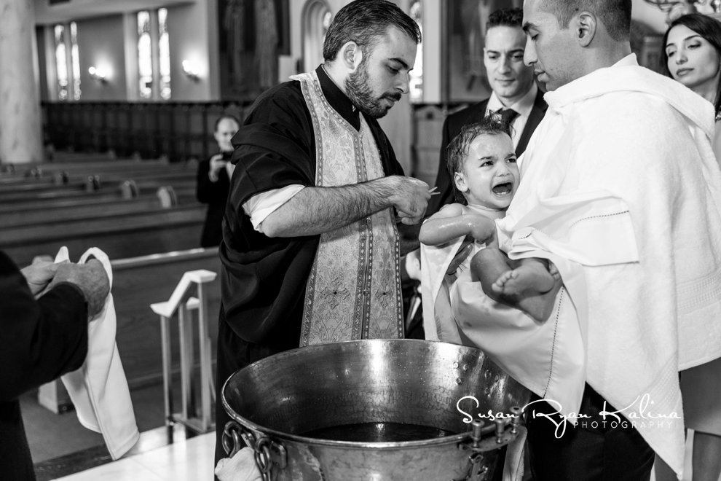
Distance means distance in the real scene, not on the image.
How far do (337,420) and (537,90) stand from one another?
192cm

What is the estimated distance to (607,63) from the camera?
1.80 meters

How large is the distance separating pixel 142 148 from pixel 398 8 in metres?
17.3

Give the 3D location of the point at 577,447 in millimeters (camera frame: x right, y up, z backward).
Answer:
(501, -476, -1809)

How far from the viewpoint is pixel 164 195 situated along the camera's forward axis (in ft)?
21.6

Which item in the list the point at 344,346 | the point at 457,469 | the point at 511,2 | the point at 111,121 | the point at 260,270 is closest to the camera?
the point at 457,469

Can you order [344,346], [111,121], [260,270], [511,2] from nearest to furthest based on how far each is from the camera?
[344,346] < [260,270] < [511,2] < [111,121]

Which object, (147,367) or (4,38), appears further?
(4,38)

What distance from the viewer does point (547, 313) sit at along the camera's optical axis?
158 centimetres

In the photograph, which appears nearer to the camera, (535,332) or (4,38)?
(535,332)

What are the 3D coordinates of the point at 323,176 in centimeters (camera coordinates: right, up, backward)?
(-11, 19, -231)

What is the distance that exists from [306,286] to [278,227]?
28 cm

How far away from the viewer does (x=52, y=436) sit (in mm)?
4129

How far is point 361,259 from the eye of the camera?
2346mm

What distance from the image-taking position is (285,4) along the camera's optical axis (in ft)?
48.7

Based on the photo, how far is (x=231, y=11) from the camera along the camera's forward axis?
51.5 feet

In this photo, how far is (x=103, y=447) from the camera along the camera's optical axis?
3.82 m

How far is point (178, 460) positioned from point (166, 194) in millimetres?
3462

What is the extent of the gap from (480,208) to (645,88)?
606 mm

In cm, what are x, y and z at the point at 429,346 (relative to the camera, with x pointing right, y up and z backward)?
(16, -24, -181)

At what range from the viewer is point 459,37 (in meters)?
12.2

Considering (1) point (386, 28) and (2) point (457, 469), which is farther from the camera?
(1) point (386, 28)

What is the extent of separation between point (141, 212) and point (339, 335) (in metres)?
3.97
